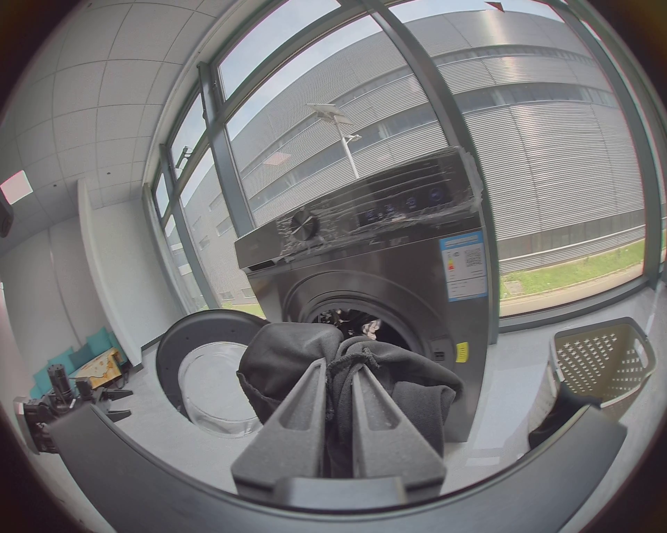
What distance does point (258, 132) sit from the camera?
1.097 meters

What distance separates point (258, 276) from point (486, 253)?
51.2cm

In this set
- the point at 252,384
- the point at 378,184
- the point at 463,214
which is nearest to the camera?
the point at 252,384

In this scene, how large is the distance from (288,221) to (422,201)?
260 millimetres

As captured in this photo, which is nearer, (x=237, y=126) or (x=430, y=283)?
(x=430, y=283)

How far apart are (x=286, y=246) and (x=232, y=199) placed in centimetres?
119.7

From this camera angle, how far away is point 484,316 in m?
0.246

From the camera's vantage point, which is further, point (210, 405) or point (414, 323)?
point (210, 405)

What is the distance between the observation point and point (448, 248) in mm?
244

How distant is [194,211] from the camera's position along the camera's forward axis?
73.49 inches

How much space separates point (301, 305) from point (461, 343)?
0.366m

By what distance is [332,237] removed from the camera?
32.1 centimetres

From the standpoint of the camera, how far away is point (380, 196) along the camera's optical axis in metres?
0.265

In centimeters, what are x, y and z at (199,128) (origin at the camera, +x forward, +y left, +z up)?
(130.6, 140.5, 144.7)

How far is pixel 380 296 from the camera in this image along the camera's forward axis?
0.336 meters

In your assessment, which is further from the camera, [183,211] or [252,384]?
[183,211]

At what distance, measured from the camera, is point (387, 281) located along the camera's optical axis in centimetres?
31.2

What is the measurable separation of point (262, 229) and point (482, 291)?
0.466 meters

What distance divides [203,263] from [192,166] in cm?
124.0

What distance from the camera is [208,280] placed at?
2.122 metres

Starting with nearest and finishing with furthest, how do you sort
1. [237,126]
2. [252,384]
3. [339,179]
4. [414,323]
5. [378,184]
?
[252,384] < [378,184] < [414,323] < [339,179] < [237,126]

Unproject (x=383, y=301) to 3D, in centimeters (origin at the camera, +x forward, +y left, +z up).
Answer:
(33.7, -9.4, -6.7)

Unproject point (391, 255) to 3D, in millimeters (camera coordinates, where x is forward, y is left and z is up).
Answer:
(291, -94, 18)
